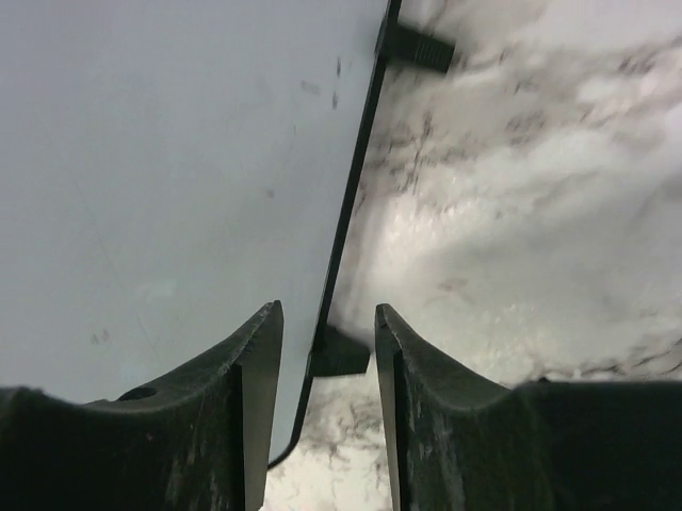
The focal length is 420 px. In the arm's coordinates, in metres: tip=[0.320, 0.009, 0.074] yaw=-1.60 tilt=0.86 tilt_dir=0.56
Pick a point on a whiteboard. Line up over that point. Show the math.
Whiteboard: pixel (166, 220)
Going straight down, the gripper lands at: (401, 278)
Gap right in the picture ≈ -0.043 m
Gap up in the picture ≈ 0.034 m
Picture right, in the arm's axes = (cos(yaw), sin(yaw)) = (cos(-1.60), sin(-1.60)) = (-0.029, -1.000)
Picture up, in the arm's axes = (-sin(yaw), cos(yaw)) = (1.000, -0.029)
Move = gap right × picture right + gap up × picture up = -0.043 × (-0.029, -1.000) + 0.034 × (1.000, -0.029) = (0.035, 0.042) m
New position = tip + move = (0.320, 0.009) + (0.035, 0.042) = (0.355, 0.051) m
Length of the move = √(0.035² + 0.042²) = 0.055 m
Lined up before the move (within 0.02 m)? 0.055 ≥ 0.02, so no
